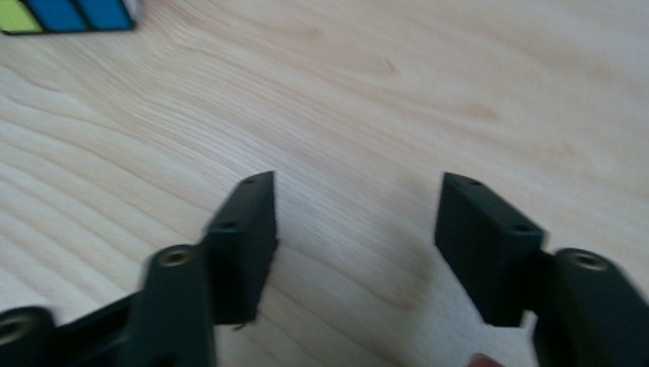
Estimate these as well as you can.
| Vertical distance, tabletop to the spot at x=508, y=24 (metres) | 0.00 |
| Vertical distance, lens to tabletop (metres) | 0.11 |
